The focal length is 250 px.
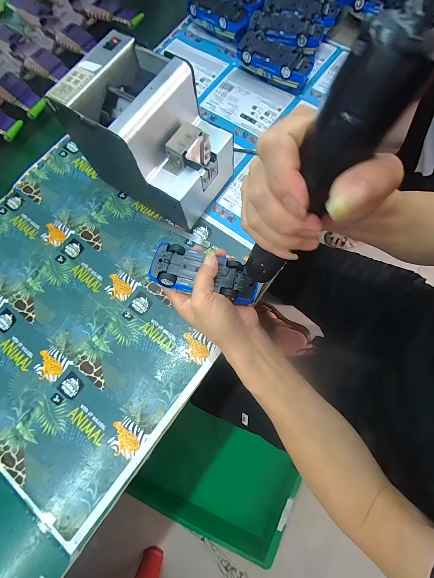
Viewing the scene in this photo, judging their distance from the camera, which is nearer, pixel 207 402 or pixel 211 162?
pixel 211 162

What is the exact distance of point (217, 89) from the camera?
458mm

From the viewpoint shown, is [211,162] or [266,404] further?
[211,162]

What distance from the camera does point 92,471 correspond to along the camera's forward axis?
30.7 cm

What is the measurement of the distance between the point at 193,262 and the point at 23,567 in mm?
401

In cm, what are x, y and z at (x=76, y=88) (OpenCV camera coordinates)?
(-15.9, -22.6, 28.1)

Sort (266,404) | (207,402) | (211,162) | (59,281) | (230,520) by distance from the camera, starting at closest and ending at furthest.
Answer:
(266,404) → (211,162) → (59,281) → (207,402) → (230,520)

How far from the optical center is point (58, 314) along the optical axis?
0.364 metres

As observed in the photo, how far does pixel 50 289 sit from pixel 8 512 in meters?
0.279

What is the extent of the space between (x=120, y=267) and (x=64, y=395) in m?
0.189

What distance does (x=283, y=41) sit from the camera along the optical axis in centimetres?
43.2

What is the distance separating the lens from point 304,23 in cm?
43.4

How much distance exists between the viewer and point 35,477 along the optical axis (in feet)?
1.012

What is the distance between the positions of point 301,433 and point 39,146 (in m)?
0.661

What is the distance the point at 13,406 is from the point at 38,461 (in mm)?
78

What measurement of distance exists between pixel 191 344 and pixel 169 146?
0.828 ft

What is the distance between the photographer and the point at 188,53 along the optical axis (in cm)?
48.8

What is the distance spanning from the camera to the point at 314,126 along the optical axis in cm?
13.3

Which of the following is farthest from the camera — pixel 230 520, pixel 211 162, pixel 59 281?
pixel 230 520

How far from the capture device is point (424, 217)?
26.1cm

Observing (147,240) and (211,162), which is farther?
(147,240)

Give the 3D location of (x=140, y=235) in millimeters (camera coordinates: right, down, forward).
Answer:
(-119, -84, 390)

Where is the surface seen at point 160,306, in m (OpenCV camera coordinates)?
(-0.081, 0.025, 0.358)
